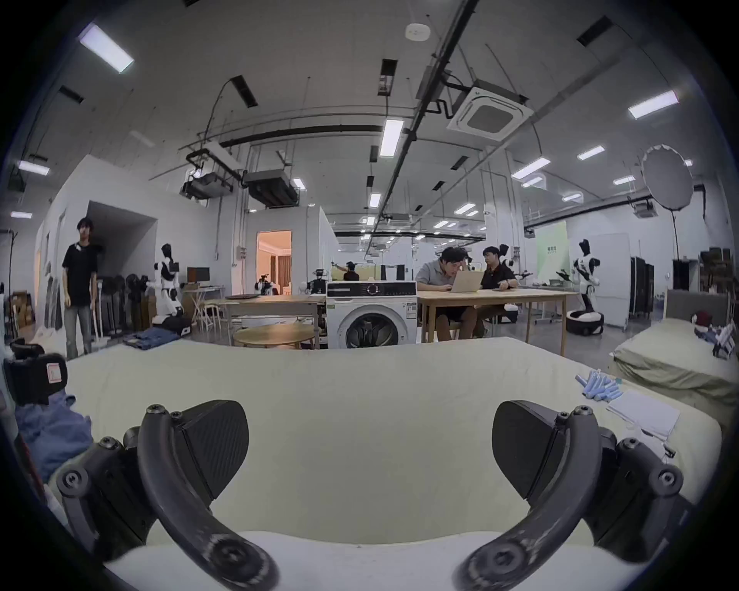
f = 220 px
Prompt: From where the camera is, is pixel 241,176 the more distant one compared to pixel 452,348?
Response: Yes

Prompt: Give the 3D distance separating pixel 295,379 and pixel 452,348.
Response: 0.63 m

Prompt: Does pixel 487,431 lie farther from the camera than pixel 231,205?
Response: No

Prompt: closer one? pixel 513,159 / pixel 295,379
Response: Pixel 295,379

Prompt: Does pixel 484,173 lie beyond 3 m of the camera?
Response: Yes

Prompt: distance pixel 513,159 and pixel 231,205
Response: 8.99 m

